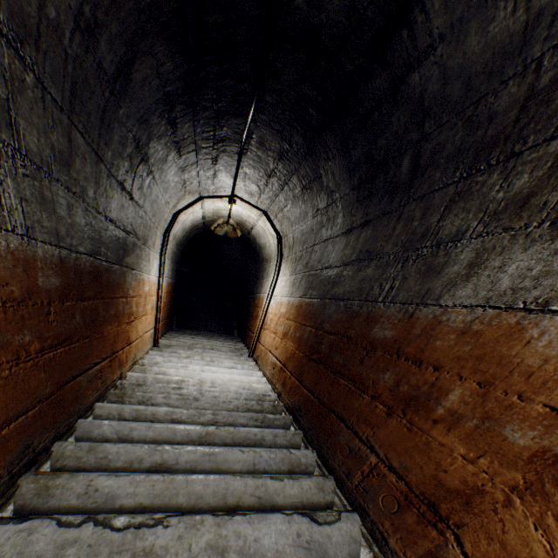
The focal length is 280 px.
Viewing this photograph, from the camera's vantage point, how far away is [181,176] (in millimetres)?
2814

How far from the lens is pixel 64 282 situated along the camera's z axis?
1.46m

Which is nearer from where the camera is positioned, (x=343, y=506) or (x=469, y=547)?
(x=469, y=547)

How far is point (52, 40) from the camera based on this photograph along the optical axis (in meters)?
0.98

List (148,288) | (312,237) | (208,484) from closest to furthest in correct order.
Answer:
(208,484)
(312,237)
(148,288)

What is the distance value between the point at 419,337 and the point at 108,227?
2.01 meters

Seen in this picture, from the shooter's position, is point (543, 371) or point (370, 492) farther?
point (370, 492)

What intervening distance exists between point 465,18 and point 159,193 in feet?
8.33

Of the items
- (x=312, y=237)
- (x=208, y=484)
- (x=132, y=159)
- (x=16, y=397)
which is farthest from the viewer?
(x=312, y=237)

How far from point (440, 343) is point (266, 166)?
2.20 m

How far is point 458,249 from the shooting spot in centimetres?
117

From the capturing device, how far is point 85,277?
1.70 meters

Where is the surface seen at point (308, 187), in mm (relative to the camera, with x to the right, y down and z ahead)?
(270, -850, 2578)

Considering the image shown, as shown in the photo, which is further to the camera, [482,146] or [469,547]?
[482,146]

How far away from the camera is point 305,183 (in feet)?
8.43

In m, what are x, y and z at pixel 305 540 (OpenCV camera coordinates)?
(0.13, 1.25, 1.33)

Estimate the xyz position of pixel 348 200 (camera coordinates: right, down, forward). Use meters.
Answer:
(0.53, -0.60, 2.12)

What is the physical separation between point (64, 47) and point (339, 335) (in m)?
2.04

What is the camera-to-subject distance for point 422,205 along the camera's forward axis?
4.65 ft

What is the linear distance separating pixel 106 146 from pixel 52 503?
1.84 meters

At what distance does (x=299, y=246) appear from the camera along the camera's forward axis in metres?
3.32

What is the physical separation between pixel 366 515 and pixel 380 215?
1.66 metres

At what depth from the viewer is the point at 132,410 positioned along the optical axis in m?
2.31
